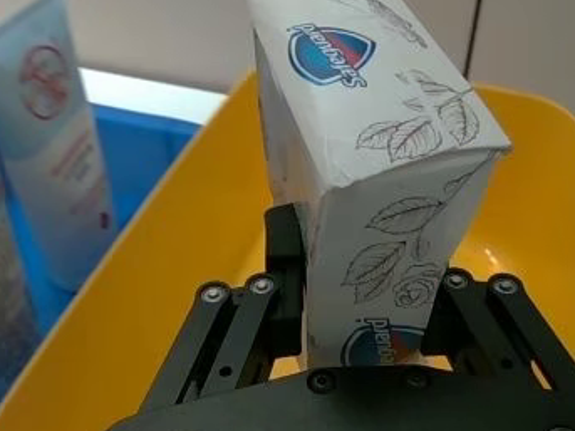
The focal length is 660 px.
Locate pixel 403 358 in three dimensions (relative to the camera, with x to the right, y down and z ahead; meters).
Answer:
(0.027, 0.033, 0.157)

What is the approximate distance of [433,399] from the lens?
0.383ft

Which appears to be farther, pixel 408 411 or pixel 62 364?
pixel 62 364

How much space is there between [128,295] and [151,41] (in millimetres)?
349

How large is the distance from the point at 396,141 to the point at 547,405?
2.10 inches

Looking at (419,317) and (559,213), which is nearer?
(419,317)

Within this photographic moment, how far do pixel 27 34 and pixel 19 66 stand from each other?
0.051 feet

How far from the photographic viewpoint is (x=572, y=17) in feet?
1.42

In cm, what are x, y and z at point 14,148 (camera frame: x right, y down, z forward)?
(-13.4, -3.3, 33.1)

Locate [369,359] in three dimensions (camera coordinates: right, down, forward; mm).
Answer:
(19, 34, 157)

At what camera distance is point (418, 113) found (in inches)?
4.54

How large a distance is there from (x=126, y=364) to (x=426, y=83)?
8.49 inches

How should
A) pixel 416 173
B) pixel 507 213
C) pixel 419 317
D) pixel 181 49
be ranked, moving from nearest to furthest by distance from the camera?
pixel 416 173 < pixel 419 317 < pixel 507 213 < pixel 181 49

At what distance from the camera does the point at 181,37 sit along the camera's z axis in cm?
56.9

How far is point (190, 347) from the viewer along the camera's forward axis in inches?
5.83

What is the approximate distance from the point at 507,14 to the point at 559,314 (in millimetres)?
244

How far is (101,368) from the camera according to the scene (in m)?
0.28

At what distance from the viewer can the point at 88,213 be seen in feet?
1.24

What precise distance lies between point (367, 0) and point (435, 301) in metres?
0.07

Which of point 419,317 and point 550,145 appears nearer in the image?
point 419,317

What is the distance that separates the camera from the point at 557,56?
45.5cm

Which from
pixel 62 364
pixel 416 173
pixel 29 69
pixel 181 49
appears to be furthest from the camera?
pixel 181 49

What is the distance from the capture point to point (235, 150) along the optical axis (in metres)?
0.38
